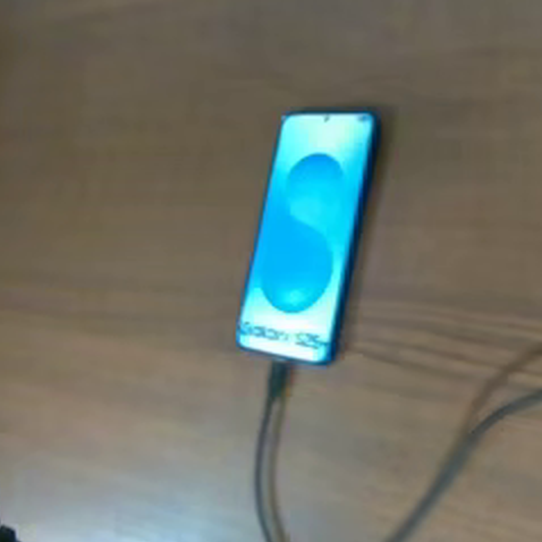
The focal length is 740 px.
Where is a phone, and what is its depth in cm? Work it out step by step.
Position in the image: (295, 295)
Opposite edges: (283, 355), (330, 113)
Apparent size = sqrt((330 - 283)^2 + (355 - 113)^2) = 247 px
Physical size ≈ 15.8 cm
Depth = focal length * physical size / apparent size = 740 * 15.8 / 247 = 47.3 cm
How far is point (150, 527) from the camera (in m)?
0.49
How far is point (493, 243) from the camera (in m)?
0.41
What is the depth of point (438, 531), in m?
0.39
